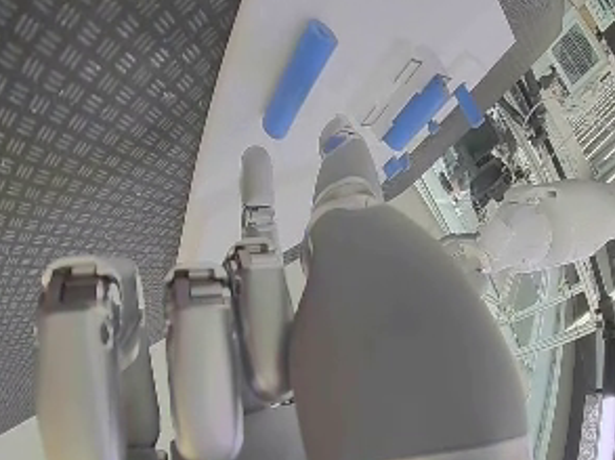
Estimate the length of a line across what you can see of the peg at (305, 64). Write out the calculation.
Actual span ≈ 4.9 cm
Opposite edges: (271, 134), (325, 25)
Apparent span = sqrt((325 - 271)^2 + (134 - 25)^2) = 122 px
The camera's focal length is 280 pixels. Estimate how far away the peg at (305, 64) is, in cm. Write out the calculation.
Distance = focal length * actual span / apparent span = 280 * 4.9 / 122 = 11.2 cm
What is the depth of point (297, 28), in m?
0.110
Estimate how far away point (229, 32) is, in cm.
9.5
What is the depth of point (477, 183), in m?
1.567
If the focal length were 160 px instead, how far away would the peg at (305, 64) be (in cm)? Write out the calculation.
Distance = focal length * actual span / apparent span = 160 * 4.9 / 122 = 6.4 cm
